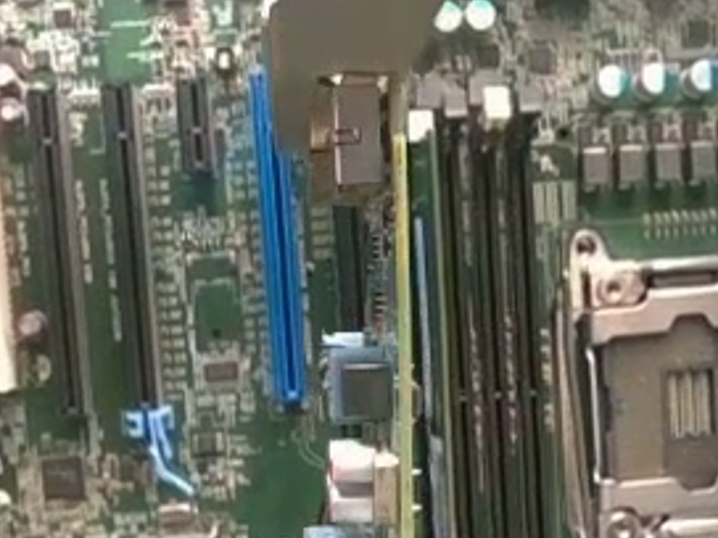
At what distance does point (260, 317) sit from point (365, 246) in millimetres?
36

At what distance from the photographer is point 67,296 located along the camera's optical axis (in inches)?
11.28

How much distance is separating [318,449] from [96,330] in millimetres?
72

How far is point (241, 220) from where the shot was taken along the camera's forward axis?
0.30 metres

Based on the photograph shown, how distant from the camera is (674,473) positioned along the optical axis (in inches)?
11.91

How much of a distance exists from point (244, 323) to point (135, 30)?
8.7 cm

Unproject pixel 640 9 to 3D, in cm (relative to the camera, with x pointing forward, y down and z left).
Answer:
(31.0, -7.2, -7.9)

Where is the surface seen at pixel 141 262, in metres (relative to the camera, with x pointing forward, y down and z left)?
(0.290, -0.002, 0.061)

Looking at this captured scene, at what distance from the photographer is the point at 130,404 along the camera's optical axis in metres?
0.29

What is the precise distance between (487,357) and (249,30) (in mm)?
113

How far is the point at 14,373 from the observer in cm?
28.4

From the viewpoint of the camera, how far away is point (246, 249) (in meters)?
0.30

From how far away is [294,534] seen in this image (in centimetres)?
29.5

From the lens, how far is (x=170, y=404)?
29.3 centimetres

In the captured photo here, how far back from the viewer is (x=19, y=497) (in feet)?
0.94

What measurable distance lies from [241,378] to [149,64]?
0.09 m

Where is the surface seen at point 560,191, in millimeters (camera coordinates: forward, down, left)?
(306, -21, -57)

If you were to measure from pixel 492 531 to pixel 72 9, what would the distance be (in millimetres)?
189
